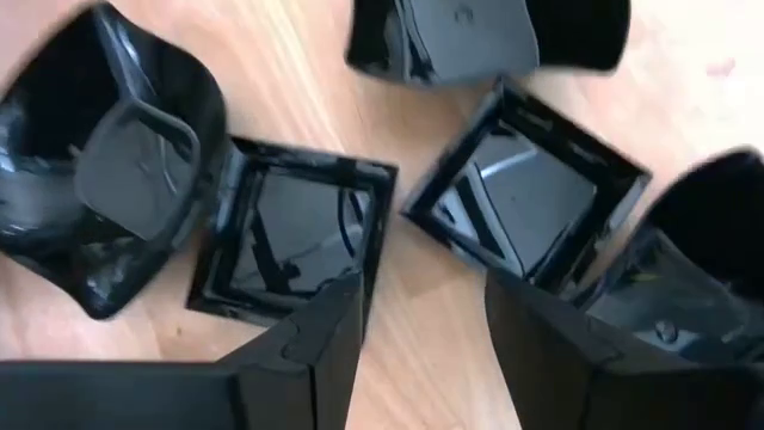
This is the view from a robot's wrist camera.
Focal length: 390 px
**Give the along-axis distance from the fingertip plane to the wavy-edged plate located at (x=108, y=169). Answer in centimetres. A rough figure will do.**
3 centimetres forward.

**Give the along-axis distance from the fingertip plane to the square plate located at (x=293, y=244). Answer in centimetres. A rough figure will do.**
4 centimetres forward.

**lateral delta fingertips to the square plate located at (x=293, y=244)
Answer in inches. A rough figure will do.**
2 inches to the left, more or less.

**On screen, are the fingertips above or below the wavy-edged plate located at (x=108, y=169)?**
The fingertips appear below the wavy-edged plate located at (x=108, y=169) in the 2D image.

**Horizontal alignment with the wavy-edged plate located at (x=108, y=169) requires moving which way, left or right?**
I'd say left.

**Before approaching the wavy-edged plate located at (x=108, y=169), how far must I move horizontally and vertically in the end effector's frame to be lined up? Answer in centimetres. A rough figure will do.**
The gripper should go 10 centimetres to the left and 3 centimetres up.

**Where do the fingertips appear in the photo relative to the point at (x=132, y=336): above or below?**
In the photo, the fingertips are above the point at (x=132, y=336).

